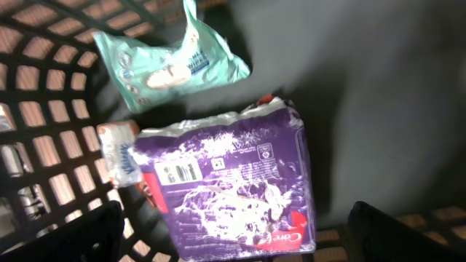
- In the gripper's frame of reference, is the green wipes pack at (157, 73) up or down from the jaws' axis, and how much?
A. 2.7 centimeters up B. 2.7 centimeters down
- A
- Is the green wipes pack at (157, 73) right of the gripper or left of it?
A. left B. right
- A
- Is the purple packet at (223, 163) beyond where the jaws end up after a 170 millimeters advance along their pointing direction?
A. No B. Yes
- A
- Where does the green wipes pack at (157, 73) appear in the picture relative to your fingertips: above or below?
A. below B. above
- B
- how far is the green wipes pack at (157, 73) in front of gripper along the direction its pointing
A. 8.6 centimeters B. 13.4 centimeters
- B
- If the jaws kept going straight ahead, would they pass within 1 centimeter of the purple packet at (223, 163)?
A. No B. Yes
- A
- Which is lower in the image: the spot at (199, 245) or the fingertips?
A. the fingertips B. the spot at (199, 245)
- B
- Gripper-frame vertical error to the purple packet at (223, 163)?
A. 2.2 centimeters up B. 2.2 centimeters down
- B
